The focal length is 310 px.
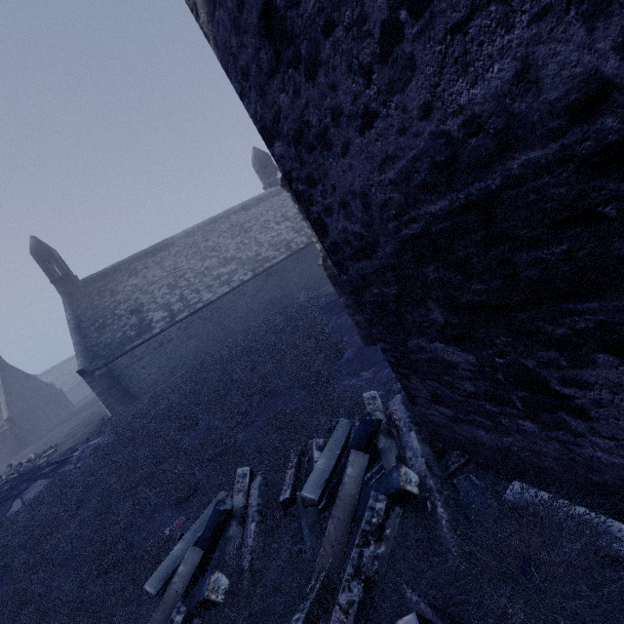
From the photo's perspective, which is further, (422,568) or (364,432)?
(364,432)

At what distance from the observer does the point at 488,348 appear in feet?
6.65

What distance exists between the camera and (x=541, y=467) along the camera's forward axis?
2297 mm

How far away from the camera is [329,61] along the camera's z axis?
1.80 meters

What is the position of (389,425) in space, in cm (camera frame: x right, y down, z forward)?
(90, 132, 362)

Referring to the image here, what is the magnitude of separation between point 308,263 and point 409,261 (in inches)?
858

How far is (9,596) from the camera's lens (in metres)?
4.87

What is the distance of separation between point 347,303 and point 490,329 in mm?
5002

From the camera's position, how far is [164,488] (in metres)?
5.66

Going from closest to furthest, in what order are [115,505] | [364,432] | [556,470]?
[556,470]
[364,432]
[115,505]

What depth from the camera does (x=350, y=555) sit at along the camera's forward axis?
101 inches

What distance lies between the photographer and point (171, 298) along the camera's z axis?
69.5ft

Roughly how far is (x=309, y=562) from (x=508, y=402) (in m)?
2.11

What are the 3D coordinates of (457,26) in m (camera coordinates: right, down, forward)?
(0.57, -1.12, 1.23)

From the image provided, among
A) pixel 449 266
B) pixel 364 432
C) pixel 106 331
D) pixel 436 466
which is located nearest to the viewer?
pixel 449 266

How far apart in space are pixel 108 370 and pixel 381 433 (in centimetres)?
1956

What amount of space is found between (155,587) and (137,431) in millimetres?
8149

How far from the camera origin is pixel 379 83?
1620mm

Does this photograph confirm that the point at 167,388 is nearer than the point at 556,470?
No

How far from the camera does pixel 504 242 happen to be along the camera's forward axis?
61.2 inches

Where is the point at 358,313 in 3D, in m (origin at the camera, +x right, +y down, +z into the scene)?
(1.02, 0.03, 6.85)

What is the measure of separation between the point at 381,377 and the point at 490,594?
3756mm

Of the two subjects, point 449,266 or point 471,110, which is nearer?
point 471,110
